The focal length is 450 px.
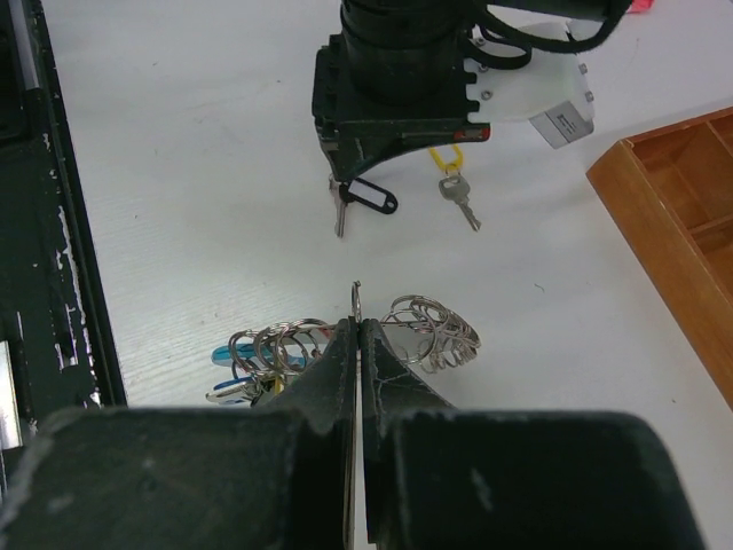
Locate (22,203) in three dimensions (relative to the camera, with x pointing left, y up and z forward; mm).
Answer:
(254, 54, 327)

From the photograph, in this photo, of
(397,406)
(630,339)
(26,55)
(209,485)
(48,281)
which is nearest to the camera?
(209,485)

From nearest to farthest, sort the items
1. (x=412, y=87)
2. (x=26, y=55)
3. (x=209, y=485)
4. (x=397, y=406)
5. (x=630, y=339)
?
(x=209, y=485) < (x=397, y=406) < (x=412, y=87) < (x=630, y=339) < (x=26, y=55)

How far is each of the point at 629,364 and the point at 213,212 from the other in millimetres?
336

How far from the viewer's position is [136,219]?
33.5 centimetres

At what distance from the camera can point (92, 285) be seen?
12.31 inches

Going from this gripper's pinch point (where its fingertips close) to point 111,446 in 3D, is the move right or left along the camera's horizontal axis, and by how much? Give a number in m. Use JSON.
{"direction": "left", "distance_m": 0.017}

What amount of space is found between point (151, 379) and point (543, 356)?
275mm

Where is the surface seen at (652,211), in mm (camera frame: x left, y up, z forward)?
(-219, 50, 339)

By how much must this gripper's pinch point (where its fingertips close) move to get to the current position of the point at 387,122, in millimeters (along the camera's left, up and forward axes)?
(-13, 98, 86)

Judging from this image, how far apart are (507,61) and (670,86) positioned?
326 mm

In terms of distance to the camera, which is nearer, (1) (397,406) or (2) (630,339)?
(1) (397,406)

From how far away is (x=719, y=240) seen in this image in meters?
0.370

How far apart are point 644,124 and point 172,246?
1.434 feet

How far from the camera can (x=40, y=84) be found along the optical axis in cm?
36.7

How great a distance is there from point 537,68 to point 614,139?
0.232 m

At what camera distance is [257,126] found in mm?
375

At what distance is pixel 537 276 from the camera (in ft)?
1.153

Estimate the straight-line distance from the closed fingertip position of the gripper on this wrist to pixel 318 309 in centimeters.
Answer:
17.7

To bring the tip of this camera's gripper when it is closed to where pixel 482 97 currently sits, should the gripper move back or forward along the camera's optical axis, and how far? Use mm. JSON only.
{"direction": "forward", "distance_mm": 82}

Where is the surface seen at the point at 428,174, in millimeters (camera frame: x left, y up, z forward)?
(-53, 85, 375)

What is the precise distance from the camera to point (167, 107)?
0.373 m

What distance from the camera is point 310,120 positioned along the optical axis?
0.382 metres

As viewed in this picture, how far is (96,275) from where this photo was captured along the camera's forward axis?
316 mm

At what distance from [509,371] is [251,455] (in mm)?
316

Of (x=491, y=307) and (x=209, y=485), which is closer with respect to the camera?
(x=209, y=485)

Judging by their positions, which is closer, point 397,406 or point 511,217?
point 397,406
